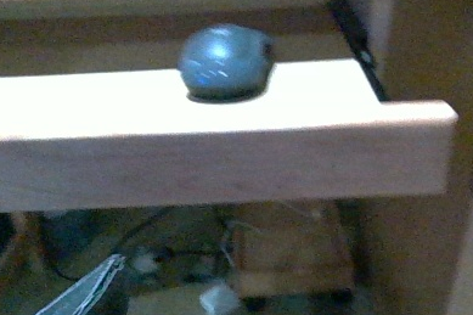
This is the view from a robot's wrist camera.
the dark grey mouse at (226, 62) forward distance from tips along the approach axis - 21.2 centimetres
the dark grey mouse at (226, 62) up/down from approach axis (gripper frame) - Down by 2.4 centimetres
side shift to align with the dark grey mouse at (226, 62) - Left by 4.3 centimetres
